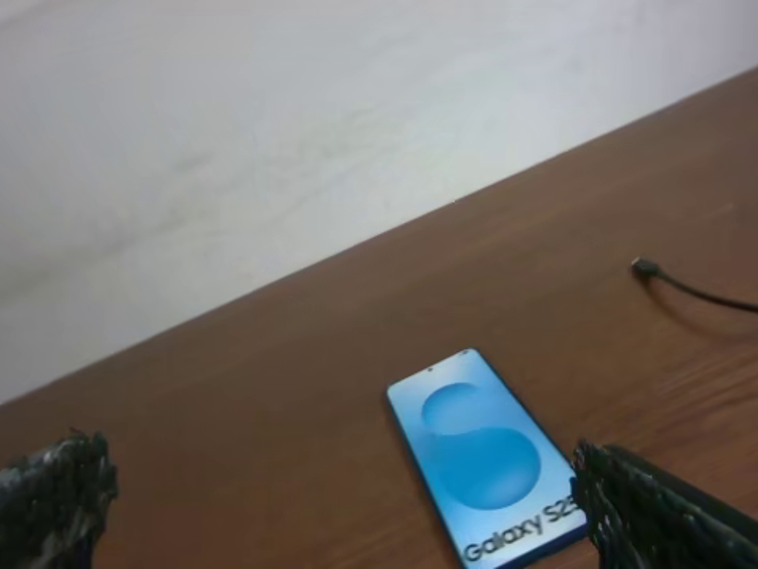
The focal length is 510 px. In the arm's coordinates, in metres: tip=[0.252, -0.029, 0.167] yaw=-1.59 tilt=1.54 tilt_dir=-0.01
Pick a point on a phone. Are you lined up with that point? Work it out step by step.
Phone: at (496, 468)
Where the gripper would land, going straight down: below the picture
Gap right in the picture ~ 0.019 m
Gap up in the picture ~ 0.136 m
Picture right, in the arm's axes = (cos(yaw), sin(yaw)) = (cos(-1.59), sin(-1.59)) = (-0.019, -1.000)
Picture up, in the arm's axes = (-sin(yaw), cos(yaw)) = (1.000, -0.019)
Move = gap right * picture right + gap up * picture up = 0.019 * (-0.019, -1.000) + 0.136 * (1.000, -0.019) = (0.136, -0.022) m
Target = tip + move = (0.252, -0.029) + (0.136, -0.022) = (0.388, -0.051) m
Length of the move = sqrt(0.136**2 + (-0.022)**2) = 0.138 m
Lined up (within 0.02 m)? 0.138 >= 0.02, so no
